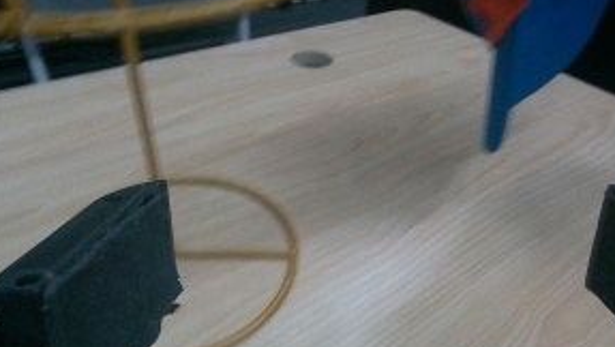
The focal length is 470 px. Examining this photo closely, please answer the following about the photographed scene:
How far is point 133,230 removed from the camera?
0.08m

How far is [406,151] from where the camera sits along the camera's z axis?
16.21 inches

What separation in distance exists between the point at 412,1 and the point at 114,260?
164.5cm

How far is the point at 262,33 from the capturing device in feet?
7.38

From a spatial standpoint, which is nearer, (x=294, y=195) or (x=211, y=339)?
(x=211, y=339)

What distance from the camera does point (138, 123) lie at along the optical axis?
43.3 cm

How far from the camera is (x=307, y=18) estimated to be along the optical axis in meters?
2.45

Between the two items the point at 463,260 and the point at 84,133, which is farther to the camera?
the point at 84,133

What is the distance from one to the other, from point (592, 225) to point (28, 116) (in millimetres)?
485

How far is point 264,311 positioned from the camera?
10.53 inches

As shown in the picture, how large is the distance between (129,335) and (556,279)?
294 mm

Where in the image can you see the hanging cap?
[536, 5]

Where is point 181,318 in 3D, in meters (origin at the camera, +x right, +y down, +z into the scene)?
(-0.071, 0.082, 0.266)

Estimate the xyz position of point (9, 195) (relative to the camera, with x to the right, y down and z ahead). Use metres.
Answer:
(-0.214, 0.017, 0.348)

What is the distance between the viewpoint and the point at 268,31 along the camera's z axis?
2282 millimetres

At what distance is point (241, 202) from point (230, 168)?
4.5cm

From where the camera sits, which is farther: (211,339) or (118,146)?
(118,146)

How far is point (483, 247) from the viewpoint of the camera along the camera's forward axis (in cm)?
31.7
